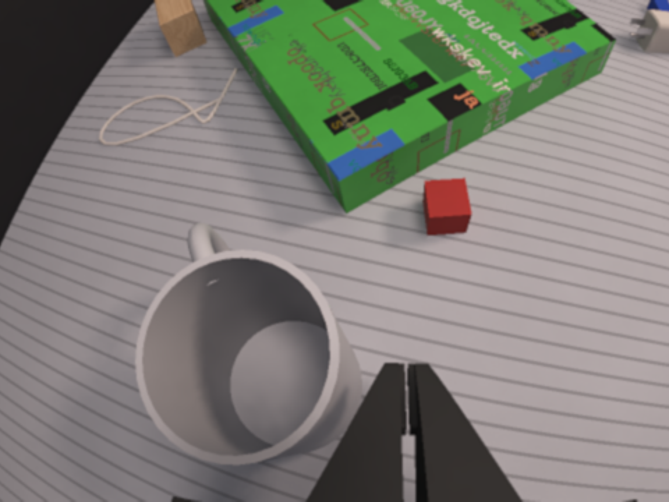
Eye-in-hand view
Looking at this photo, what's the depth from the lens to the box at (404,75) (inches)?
Looks like 10.0 in.
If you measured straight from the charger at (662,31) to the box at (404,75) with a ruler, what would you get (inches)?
Roughly 9.5 in.
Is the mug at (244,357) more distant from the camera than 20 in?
No.
